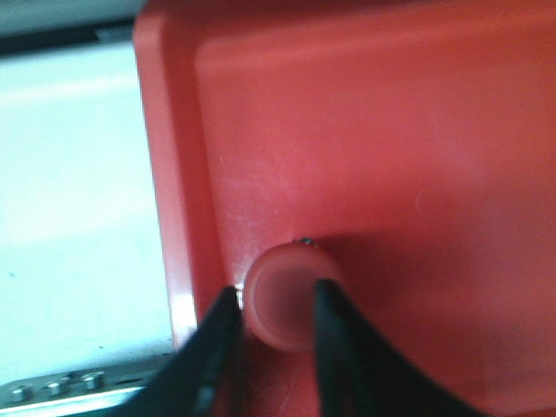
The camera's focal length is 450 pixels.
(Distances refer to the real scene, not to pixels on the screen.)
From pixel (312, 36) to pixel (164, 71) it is 8.6 centimeters.
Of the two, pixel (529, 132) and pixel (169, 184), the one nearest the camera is pixel (169, 184).
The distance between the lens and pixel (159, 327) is 23.5 centimeters.
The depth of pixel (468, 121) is 24.7 centimeters.
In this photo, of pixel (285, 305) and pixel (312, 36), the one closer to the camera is pixel (285, 305).
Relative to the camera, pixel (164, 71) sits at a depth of 22.1 centimeters.
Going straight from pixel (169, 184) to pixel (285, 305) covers 8.8 centimeters.
